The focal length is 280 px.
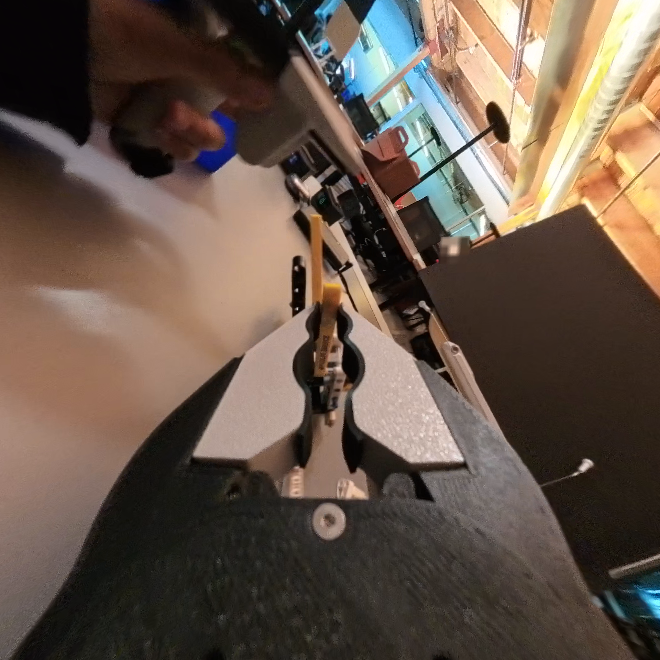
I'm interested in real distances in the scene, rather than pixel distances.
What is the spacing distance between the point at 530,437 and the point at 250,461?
0.442 metres

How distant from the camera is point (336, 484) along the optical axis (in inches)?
10.91

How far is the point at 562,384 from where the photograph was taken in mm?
384

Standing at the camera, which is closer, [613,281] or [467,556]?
[467,556]

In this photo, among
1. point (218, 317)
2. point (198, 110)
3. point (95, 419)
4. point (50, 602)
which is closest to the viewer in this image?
point (50, 602)

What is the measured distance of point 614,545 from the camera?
341 mm

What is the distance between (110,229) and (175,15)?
0.133m

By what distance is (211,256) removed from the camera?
278 mm

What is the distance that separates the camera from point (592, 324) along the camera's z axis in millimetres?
394

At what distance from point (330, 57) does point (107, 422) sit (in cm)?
305.3

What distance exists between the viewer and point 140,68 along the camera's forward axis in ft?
0.488

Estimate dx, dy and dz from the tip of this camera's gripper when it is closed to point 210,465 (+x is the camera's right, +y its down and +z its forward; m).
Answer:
(-0.027, 0.045, -0.090)

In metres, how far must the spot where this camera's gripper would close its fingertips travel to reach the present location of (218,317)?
0.139

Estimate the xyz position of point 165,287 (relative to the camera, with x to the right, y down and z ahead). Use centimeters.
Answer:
(-12.9, -3.3, 21.8)

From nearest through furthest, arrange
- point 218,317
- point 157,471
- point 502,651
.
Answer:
1. point 502,651
2. point 157,471
3. point 218,317

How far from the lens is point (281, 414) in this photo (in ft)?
0.245

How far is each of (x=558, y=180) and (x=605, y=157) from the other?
103.9 centimetres

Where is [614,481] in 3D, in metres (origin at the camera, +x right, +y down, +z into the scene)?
(0.363, 0.194, 0.353)

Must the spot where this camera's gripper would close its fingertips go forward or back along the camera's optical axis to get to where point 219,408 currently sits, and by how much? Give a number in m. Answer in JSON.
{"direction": "back", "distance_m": 0.076}

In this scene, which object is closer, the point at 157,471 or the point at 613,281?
the point at 157,471

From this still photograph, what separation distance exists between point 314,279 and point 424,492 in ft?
0.475

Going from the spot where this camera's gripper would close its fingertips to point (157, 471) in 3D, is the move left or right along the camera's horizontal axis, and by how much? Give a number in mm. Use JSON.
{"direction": "left", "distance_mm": 38}

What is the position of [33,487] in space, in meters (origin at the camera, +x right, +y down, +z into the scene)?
(-0.128, 0.068, 0.119)

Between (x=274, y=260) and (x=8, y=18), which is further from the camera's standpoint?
(x=274, y=260)

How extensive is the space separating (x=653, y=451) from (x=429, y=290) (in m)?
0.347

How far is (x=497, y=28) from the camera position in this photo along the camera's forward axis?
4.506 meters

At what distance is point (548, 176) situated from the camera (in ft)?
14.253
